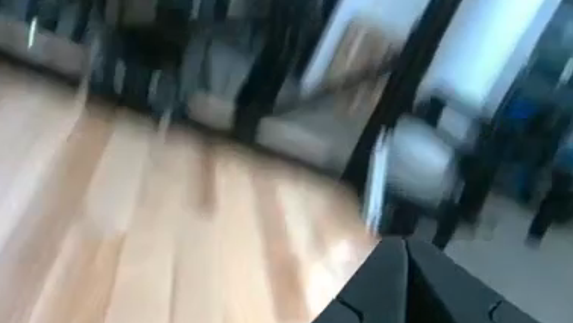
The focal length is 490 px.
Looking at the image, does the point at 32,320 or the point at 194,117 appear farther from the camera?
the point at 194,117

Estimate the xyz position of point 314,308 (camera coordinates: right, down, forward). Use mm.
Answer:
(29, 145, 483)

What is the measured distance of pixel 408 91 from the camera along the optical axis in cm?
76.2

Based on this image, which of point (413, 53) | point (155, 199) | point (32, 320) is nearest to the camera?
point (32, 320)

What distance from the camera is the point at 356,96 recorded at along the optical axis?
82.3 cm

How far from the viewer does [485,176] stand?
842 millimetres

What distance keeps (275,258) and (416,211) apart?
38.5 cm

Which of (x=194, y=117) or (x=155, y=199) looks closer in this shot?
(x=155, y=199)

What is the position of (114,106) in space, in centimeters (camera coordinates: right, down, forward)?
(-24.7, -7.9, 76.7)

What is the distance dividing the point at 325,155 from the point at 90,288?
530 mm

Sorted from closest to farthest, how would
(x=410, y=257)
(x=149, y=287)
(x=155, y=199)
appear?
(x=410, y=257)
(x=149, y=287)
(x=155, y=199)

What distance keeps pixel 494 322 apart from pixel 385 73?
0.76 meters

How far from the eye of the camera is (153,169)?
2.090 feet

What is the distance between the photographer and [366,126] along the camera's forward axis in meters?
0.82

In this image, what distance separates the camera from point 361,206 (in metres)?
0.79

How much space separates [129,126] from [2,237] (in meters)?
0.33

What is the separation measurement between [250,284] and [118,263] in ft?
0.40

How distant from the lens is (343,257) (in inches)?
24.33

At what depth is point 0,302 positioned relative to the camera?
1.140 feet

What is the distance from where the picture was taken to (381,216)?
0.78m

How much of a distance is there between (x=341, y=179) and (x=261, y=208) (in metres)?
0.24

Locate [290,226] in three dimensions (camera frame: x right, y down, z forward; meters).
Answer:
(0.007, 0.084, 0.639)

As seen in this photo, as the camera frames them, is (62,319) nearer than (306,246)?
Yes
